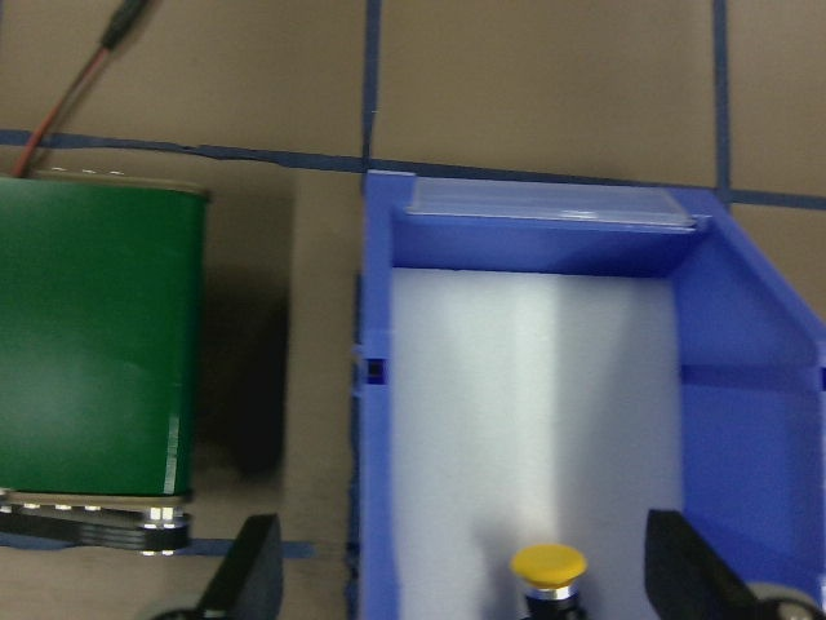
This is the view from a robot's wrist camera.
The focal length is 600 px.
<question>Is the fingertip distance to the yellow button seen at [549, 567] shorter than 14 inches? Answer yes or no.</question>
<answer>yes</answer>
